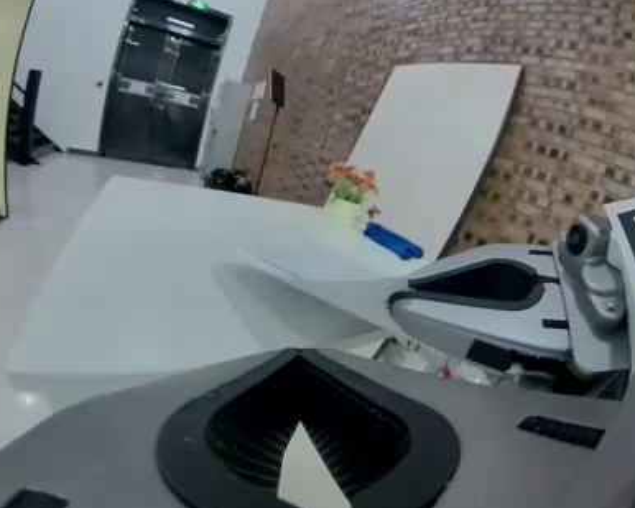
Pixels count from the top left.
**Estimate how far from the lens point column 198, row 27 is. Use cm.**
Its depth is about 321.0 cm.

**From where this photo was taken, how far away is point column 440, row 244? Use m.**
Depth: 1.109 m.

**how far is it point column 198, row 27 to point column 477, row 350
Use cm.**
574.7 cm or so.

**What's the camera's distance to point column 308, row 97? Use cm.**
I'd say 238.6 cm.

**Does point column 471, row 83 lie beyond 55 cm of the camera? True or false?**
true

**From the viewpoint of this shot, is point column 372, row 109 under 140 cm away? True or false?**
false

